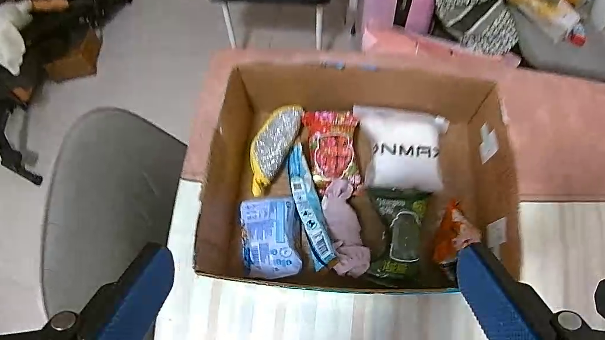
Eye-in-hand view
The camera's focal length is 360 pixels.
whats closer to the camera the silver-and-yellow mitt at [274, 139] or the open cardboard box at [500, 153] open cardboard box
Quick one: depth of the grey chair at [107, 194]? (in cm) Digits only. 42.1
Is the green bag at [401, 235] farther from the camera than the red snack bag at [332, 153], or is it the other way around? red snack bag
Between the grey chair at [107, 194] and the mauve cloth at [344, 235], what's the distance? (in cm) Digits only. 31.4
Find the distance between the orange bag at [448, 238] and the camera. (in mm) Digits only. 392
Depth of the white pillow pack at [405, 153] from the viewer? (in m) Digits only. 0.423
